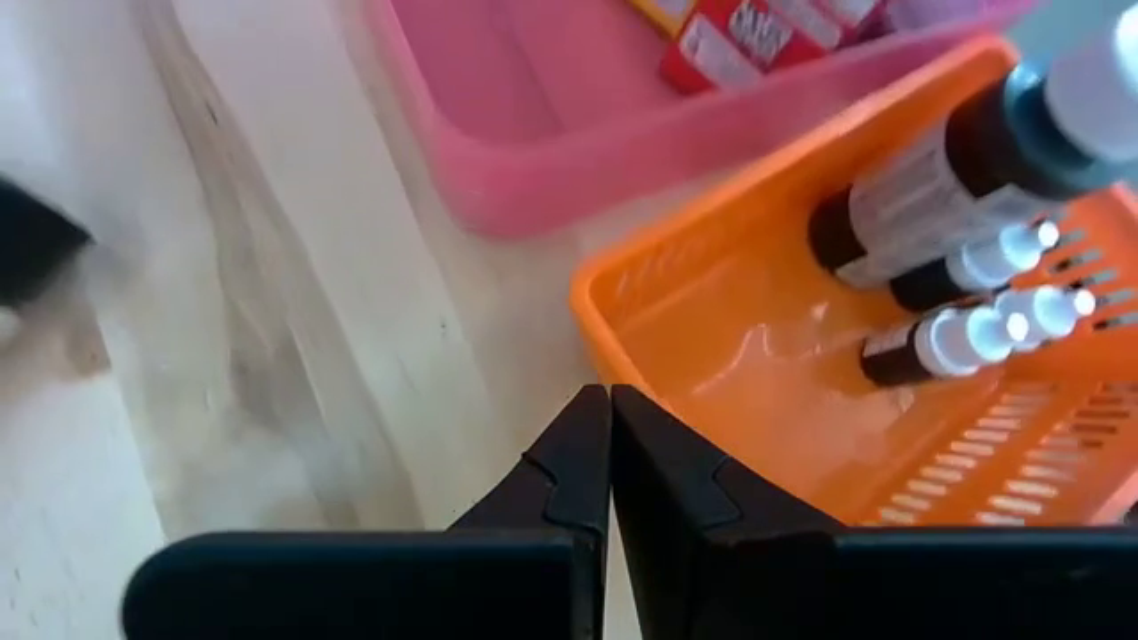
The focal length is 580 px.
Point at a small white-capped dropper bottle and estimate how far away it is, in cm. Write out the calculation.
Position in the image: (1053, 308)
Edges: (1039, 286), (1059, 338)
Span in pixels = √((1059 − 1039)² + (338 − 286)²) = 56 px
Physical span ≈ 1.5 cm
Depth = focal length × physical span / span in pixels = 580 × 1.5 / 56 = 15.5 cm
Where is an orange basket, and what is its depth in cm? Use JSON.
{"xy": [721, 322], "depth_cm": 18.7}
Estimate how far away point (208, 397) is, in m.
0.15
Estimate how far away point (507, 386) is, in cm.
17.1
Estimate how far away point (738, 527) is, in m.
0.06
